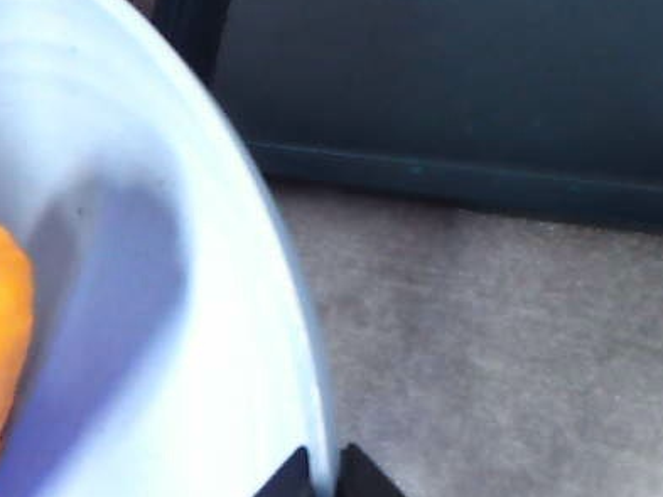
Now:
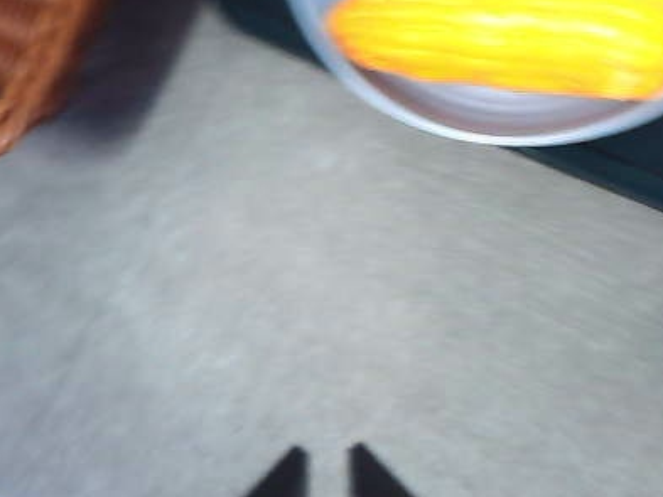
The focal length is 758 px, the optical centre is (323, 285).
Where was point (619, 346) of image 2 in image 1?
out of view
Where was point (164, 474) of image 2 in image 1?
out of view
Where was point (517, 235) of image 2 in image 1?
[560, 332]
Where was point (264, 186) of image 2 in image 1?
hidden
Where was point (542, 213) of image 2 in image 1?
[589, 292]
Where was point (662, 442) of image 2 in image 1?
out of view
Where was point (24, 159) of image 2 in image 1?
out of view
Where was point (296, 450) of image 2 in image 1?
on the gripper
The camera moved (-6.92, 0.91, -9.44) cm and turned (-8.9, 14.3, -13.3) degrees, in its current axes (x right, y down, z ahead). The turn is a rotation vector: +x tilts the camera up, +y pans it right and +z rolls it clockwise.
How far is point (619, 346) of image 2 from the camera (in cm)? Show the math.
In image 1: out of view, so can't triangulate
Depth ≈ 30.0 cm
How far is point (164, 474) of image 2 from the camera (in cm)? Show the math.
In image 1: out of view, so can't triangulate
Depth ≈ 33.8 cm
